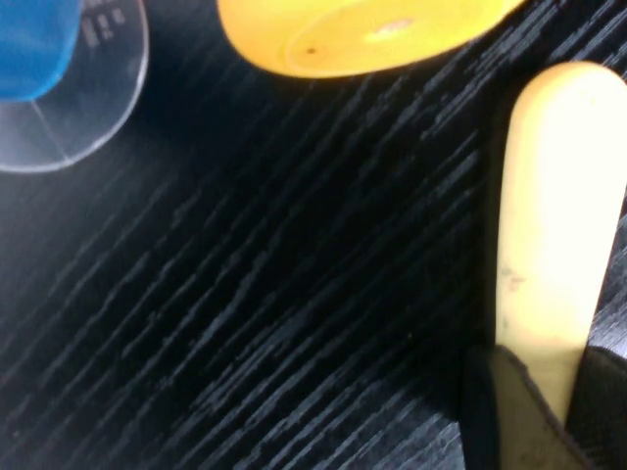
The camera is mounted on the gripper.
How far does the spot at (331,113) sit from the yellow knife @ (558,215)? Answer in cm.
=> 4.5 cm
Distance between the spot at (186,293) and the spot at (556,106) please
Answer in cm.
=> 7.8 cm
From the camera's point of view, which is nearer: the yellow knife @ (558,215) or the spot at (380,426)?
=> The yellow knife @ (558,215)
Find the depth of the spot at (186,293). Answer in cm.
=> 12.3 cm
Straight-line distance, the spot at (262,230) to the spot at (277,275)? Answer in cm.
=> 1.0 cm
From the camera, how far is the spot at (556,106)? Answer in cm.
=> 9.9 cm
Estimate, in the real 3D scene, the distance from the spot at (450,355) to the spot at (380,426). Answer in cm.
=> 2.1 cm
